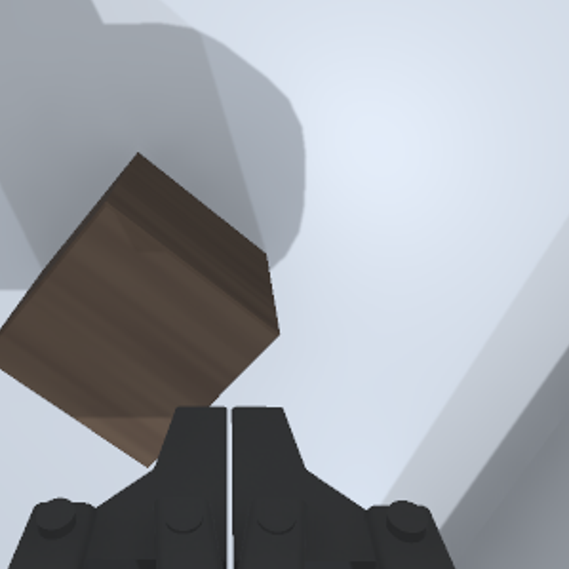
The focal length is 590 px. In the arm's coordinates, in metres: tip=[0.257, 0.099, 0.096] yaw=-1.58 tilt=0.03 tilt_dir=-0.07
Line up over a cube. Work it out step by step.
Cube: pixel (141, 313)
Going straight down, the gripper lands at: (228, 359)
Offset right in the image ≈ -0.016 m
Offset up in the image ≈ 0.010 m
Image right, in the arm's axes = (cos(yaw), sin(yaw)) = (cos(-1.58), sin(-1.58)) = (-0.009, -1.000)
Image up, in the arm's axes = (-sin(yaw), cos(yaw)) = (1.000, -0.009)
Move = offset right × image right + offset up × image up = -0.016 × (-0.009, -1.000) + 0.010 × (1.000, -0.009) = (0.010, 0.016) m
Goal = tip + move = (0.257, 0.099) + (0.010, 0.016) = (0.267, 0.115) m
Distance to move = √(0.010² + 0.016²) = 0.019 m
Lined up before the move (within 0.02 m)? 0.019 < 0.02, so yes
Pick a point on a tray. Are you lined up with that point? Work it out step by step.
Tray: pixel (290, 84)
Going straight down, the gripper lands at: (228, 359)
Offset right in the image ≈ 0.015 m
Offset up in the image ≈ 0.047 m
Image right, in the arm's axes = (cos(yaw), sin(yaw)) = (cos(-1.58), sin(-1.58)) = (-0.009, -1.000)
Image up, in the arm's axes = (-sin(yaw), cos(yaw)) = (1.000, -0.009)
Move = offset right × image right + offset up × image up = 0.015 × (-0.009, -1.000) + 0.047 × (1.000, -0.009) = (0.047, -0.015) m
Goal = tip + move = (0.257, 0.099) + (0.047, -0.015) = (0.304, 0.084) m
Distance to move = √(0.047² + (-0.015)²) = 0.049 m
Lined up (within 0.02 m)? 0.049 ≥ 0.02, so no
